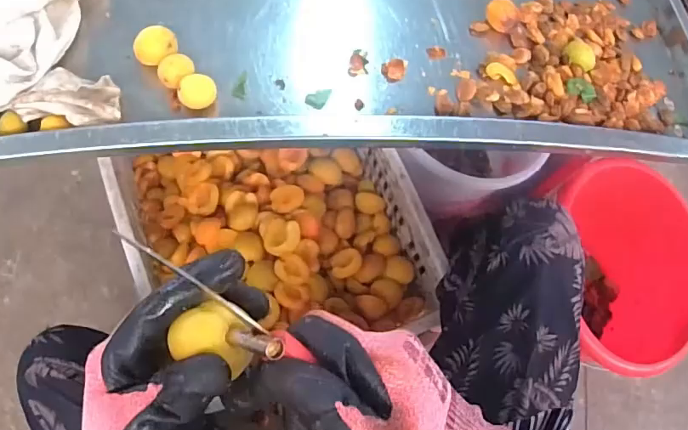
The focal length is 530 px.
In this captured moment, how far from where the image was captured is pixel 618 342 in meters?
0.84

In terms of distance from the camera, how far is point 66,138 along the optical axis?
0.44 metres

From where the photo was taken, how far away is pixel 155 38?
50.0 cm

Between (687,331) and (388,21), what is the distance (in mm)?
634

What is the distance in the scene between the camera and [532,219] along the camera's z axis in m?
0.47

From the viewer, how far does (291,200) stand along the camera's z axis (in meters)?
0.69

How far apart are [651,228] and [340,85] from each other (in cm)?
65.6

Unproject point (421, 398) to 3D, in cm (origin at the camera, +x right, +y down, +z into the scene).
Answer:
(3.7, 8.3, 22.8)

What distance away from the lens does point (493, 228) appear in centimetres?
49.8

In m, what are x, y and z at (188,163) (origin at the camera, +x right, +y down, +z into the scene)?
(-0.230, -0.079, 0.757)

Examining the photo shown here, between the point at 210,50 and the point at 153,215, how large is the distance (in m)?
0.30

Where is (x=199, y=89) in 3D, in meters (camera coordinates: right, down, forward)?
(-0.140, -0.127, 0.497)

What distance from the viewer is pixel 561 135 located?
499 mm

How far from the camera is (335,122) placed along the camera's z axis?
48.4 centimetres

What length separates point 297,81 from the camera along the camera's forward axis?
546 mm
